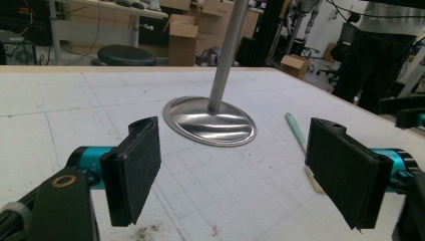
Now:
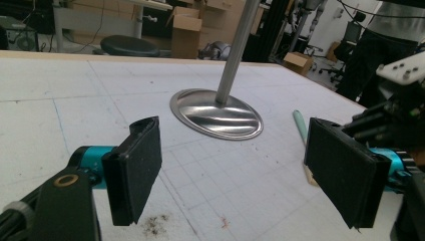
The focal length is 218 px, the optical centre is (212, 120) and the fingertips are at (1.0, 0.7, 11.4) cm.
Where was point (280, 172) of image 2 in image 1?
[272, 177]
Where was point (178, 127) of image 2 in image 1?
[171, 135]
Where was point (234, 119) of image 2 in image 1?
[226, 126]
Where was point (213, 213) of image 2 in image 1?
[203, 221]
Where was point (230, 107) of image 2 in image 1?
[222, 114]
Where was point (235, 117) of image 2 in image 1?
[227, 124]
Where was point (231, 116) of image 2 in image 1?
[223, 123]
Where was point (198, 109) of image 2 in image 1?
[191, 117]
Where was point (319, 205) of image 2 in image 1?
[312, 209]
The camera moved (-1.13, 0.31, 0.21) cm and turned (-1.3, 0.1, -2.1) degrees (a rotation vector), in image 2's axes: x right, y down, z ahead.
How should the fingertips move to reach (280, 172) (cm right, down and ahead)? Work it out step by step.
Same point in image 1: (272, 177)
Lens distortion: small, but there's too little parallax to triangulate reliably
Depth: about 25.6 cm
Right of the camera = (x - centre x) * depth / focal length = (280 - 212) * 25.6 / 218 = 8.0 cm
Down from the camera = (y - centre y) * depth / focal length = (172 - 120) * 25.6 / 218 = 6.1 cm
From the fingertips = (right, down, depth) - fingertips = (8.0, 6.1, 25.6) - (1.0, 0.7, 11.4) = (7.0, 5.4, 14.2) cm
Between the fingers? no
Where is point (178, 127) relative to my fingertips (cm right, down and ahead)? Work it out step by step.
Same point in image 1: (171, 135)
Lens distortion: small
Without the rotation = (171, 135) rotated by (1.3, -0.1, 2.1) degrees = (170, 129)
Disparity in x = 170 - 178 = -8 px, too small to triangulate
Depth: about 28.1 cm
Right of the camera = (x - centre x) * depth / focal length = (178 - 212) * 28.1 / 218 = -4.4 cm
Down from the camera = (y - centre y) * depth / focal length = (127 - 120) * 28.1 / 218 = 0.9 cm
From the fingertips = (right, down, depth) - fingertips = (-4.4, 0.9, 28.1) - (1.0, 0.7, 11.4) = (-5.4, 0.2, 16.7) cm
Between the fingers? no
